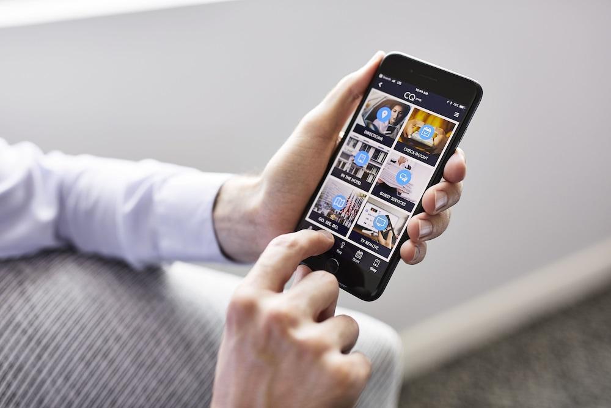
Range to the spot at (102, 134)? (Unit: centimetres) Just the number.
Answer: 58.1
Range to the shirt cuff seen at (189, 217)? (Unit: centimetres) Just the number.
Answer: 48.7
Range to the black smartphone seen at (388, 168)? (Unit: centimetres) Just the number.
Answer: 43.8
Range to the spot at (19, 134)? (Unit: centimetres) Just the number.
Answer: 58.2
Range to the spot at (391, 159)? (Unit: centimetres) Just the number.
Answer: 43.8
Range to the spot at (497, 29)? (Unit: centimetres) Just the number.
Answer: 52.7
